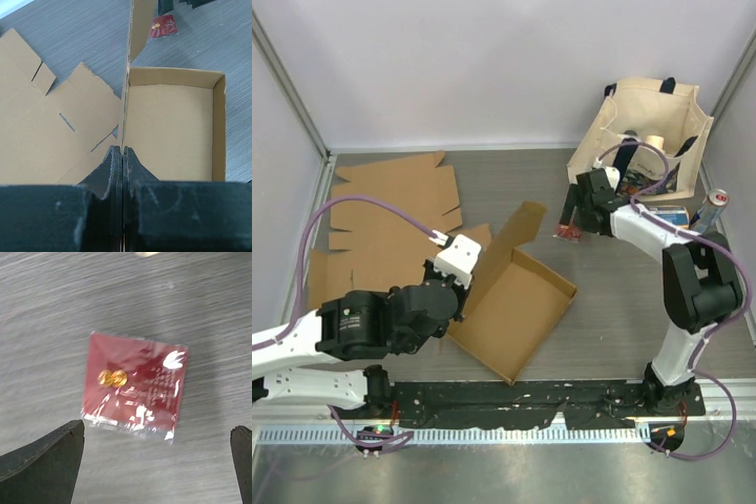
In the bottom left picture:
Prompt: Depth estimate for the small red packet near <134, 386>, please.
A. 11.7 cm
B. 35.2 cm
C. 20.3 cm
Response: C

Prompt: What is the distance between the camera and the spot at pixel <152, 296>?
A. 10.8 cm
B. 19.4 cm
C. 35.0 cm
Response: B

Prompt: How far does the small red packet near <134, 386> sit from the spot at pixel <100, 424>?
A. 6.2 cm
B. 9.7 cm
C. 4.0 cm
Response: C

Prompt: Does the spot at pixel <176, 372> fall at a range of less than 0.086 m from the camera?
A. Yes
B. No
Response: B

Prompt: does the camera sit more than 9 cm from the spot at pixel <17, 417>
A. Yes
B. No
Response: A

